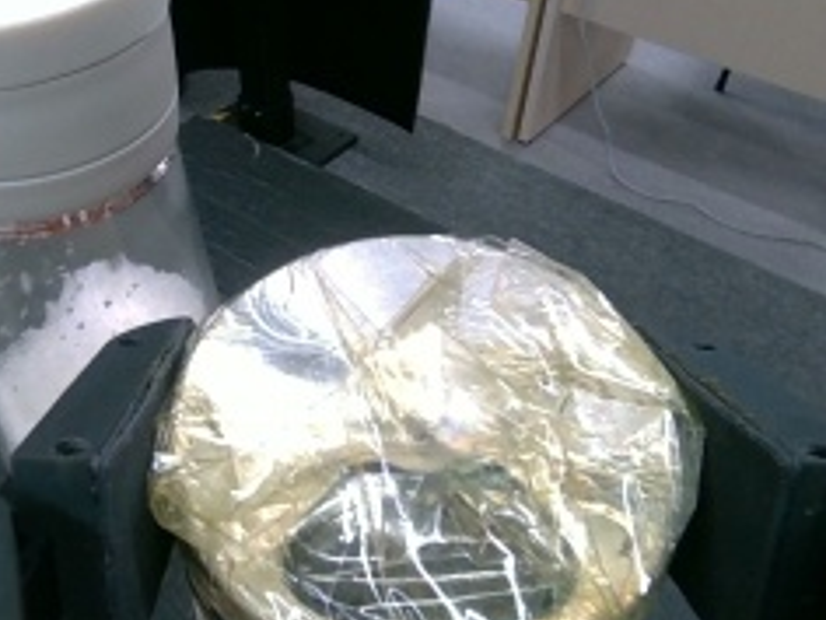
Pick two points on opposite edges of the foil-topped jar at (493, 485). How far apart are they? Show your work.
Physical span ~ 5.5 cm
Edges: (152, 485), (694, 485)
Span in the image = 694 - 152 = 542 px
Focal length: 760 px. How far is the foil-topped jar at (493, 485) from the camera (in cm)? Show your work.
Depth = focal length * physical span / span in the image = 760 * 5.5 / 542 = 7.7 cm
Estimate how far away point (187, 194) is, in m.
0.16
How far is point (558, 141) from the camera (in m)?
1.83
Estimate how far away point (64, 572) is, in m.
0.07
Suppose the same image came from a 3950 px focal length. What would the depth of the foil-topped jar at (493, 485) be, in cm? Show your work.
Depth = focal length * physical span / span in the image = 3950 * 5.5 / 542 = 40.1 cm
